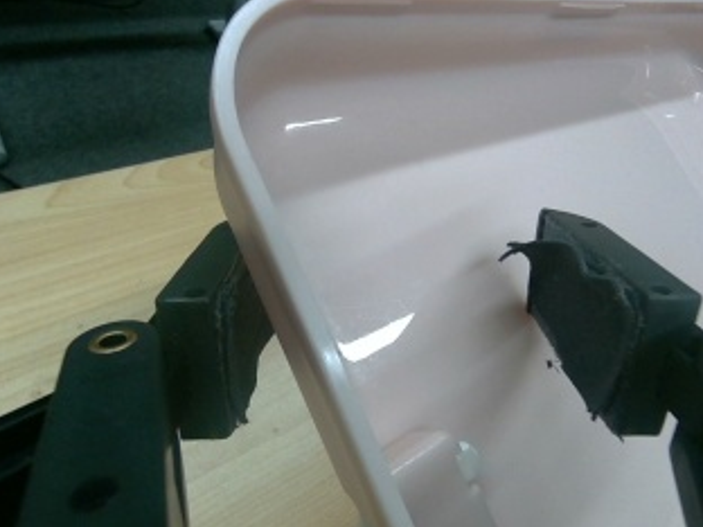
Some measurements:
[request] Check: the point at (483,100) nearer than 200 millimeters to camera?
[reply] yes
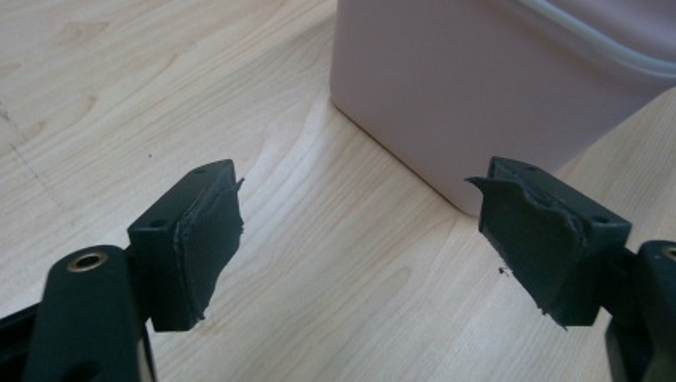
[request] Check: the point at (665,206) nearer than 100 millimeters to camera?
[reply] no
